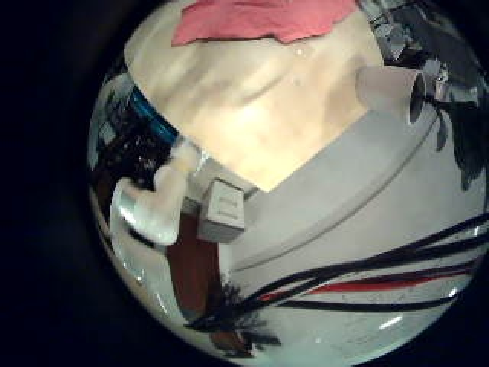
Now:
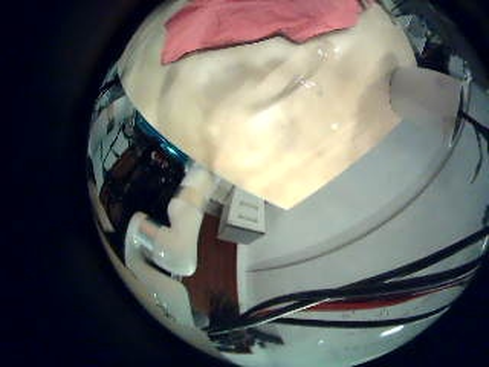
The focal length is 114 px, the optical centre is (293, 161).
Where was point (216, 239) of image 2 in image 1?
[196, 239]
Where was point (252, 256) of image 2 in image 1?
[233, 255]
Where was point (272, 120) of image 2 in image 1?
[258, 103]
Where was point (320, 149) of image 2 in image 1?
[296, 132]
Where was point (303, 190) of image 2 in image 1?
[282, 172]
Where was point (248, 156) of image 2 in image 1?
[234, 135]
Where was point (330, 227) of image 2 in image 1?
[309, 216]
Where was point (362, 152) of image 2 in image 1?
[334, 138]
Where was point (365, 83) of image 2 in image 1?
[335, 79]
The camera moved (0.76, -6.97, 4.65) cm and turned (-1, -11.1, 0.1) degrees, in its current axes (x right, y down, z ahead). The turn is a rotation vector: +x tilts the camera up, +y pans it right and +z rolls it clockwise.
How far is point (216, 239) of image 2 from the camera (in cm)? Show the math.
Same point in image 1: (196, 239)
Lens distortion: too large to triangulate
Depth ≈ 100.5 cm
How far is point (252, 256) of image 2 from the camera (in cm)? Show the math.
Same point in image 1: (233, 255)
Lens distortion: too large to triangulate
Depth ≈ 105.3 cm
